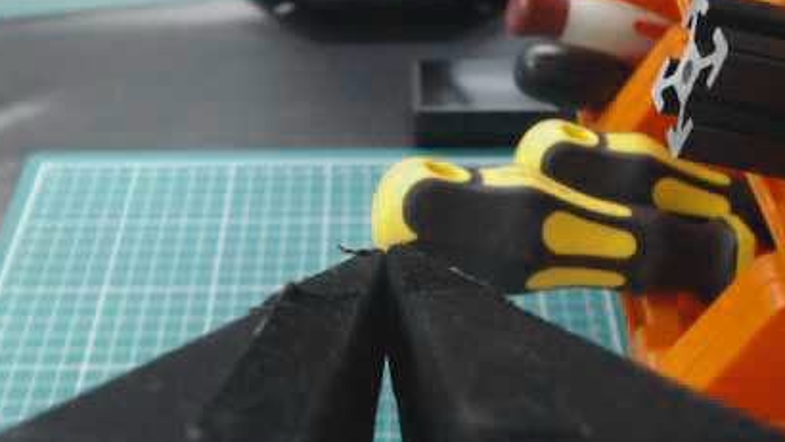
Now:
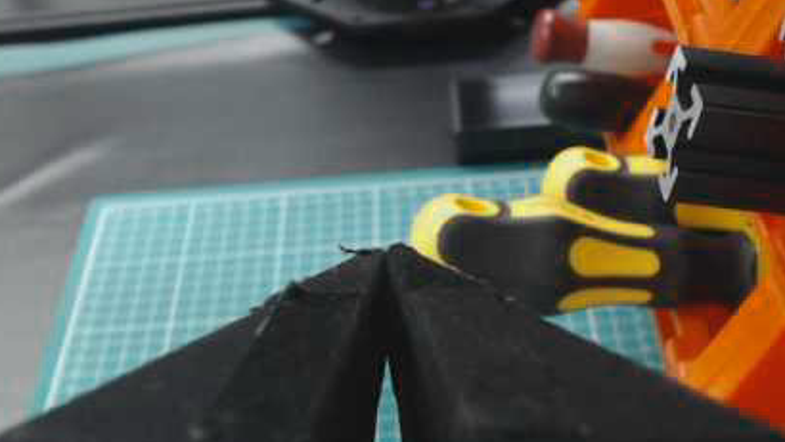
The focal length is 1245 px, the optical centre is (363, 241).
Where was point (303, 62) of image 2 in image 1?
[260, 31]
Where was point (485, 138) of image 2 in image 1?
[443, 122]
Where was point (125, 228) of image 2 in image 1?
[63, 188]
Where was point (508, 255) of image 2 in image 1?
[477, 225]
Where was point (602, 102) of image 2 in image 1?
[581, 76]
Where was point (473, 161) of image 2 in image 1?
[430, 145]
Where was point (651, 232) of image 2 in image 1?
[628, 212]
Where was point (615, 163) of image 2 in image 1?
[594, 138]
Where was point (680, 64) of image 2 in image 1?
[701, 7]
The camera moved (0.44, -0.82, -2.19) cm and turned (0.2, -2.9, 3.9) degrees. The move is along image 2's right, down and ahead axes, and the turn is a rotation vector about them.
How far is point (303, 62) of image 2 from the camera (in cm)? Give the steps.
Match in image 1: (260, 31)
Lens distortion: small
Corrected for the turn = (260, 31) rotated by (-0.2, 2.9, -3.9) degrees = (309, 41)
Disparity in y = 41 - 62 = -21 px
Pixels from centre = 41 - 241 = -200 px
Depth = (focal length * move down - pixels from centre * move ahead) / disparity = (1245 * (-0.82) - (-200) * (-2.19)) / (-21) = (-1020.9 - 438) / (-21) = -1458.9 / (-21) = 69.5 cm
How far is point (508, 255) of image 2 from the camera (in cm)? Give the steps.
Match in image 1: (477, 225)
Lens distortion: small
Corrected for the turn = (477, 225) rotated by (-0.2, 2.9, -3.9) degrees = (540, 219)
Disparity in y = 219 - 255 = -36 px
Pixels from centre = 219 - 241 = -22 px
Depth = (focal length * move down - pixels from centre * move ahead) / disparity = (1245 * (-0.82) - (-22) * (-2.19)) / (-36) = (-1020.9 - 48.18) / (-36) = -1069.08 / (-36) = 29.7 cm
